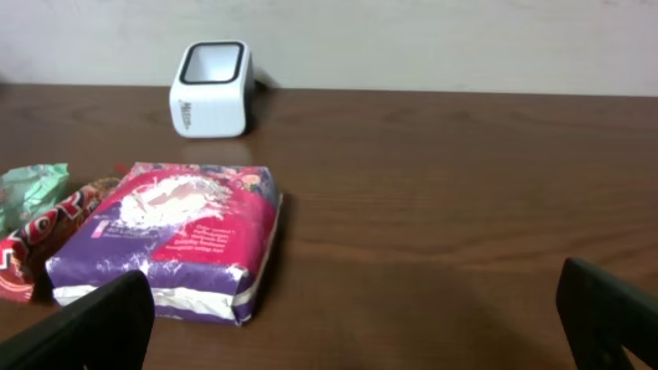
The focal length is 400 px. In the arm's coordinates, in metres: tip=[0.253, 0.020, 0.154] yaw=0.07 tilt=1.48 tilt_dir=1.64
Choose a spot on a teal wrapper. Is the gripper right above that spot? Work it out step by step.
Teal wrapper: at (22, 194)
Going straight down, the gripper lands: below the picture
Error right in the picture ≈ -0.287 m
Error up in the picture ≈ 0.221 m
Picture right, in the arm's axes = (cos(yaw), sin(yaw)) = (cos(0.07), sin(0.07)) = (0.998, 0.070)
Picture up, in the arm's axes = (-sin(yaw), cos(yaw)) = (-0.070, 0.998)
Move = error right * picture right + error up * picture up = -0.287 * (0.998, 0.070) + 0.221 * (-0.070, 0.998) = (-0.302, 0.200) m
Target = tip + move = (0.253, 0.020) + (-0.302, 0.200) = (-0.049, 0.220) m
Distance to move = sqrt((-0.302)^2 + 0.200^2) = 0.362 m
Lined up (within 0.02 m)? 0.362 >= 0.02, so no
